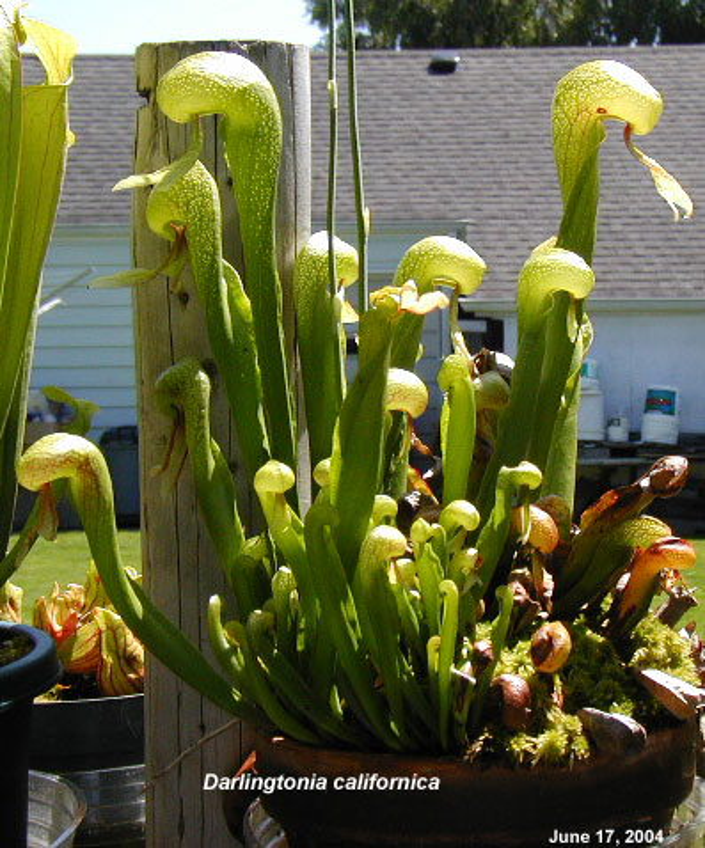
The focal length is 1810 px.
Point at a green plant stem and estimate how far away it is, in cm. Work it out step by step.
Pixel: (110, 563)
Endpoints: (43, 439), (245, 719)
Span in the image = sqrt((245 - 43)**2 + (719 - 439)**2) = 345 px
Real span ~ 21.1 cm
Depth = focal length * real span / span in the image = 1810 * 21.1 / 345 = 110.7 cm
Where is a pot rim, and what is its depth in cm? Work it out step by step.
Pixel: (457, 761)
Endpoints: (254, 747), (695, 730)
Span in the image = sqrt((695 - 254)**2 + (747 - 730)**2) = 441 px
Real span ~ 25.6 cm
Depth = focal length * real span / span in the image = 1810 * 25.6 / 441 = 105.1 cm
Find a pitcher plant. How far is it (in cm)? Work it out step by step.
Pixel: (375, 531)
Endpoints: (210, 52), (530, 760)
Span in the image = sqrt((530 - 210)**2 + (760 - 52)**2) = 777 px
Real span ~ 47.3 cm
Depth = focal length * real span / span in the image = 1810 * 47.3 / 777 = 110.2 cm
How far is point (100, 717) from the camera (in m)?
1.498
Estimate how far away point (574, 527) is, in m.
1.157
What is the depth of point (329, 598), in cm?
104.1
